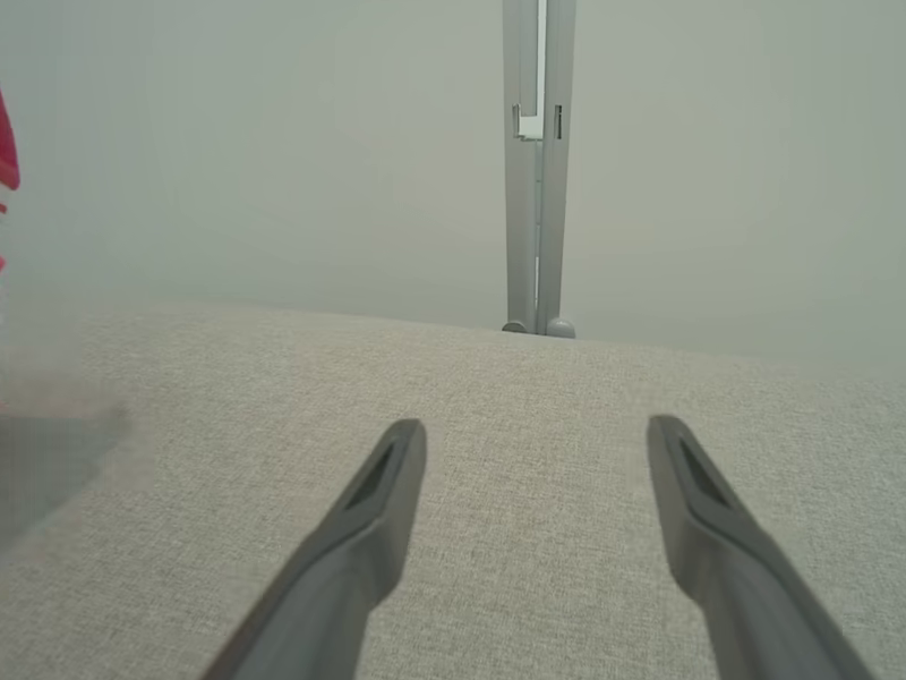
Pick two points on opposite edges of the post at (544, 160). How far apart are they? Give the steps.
Real size ≈ 7.4 cm
Edges: (505, 160), (567, 160)
Apparent size = 567 − 505 = 62 px
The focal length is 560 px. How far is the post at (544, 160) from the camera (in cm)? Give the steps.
Depth = focal length × real size ÷ apparent size = 560 × 7.4 ÷ 62 = 66.8 cm
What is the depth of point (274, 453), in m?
0.29
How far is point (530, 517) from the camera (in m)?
0.26
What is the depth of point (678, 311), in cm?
73.2
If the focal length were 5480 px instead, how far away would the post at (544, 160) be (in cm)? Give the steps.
Depth = focal length × real size ÷ apparent size = 5480 × 7.4 ÷ 62 = 654.1 cm
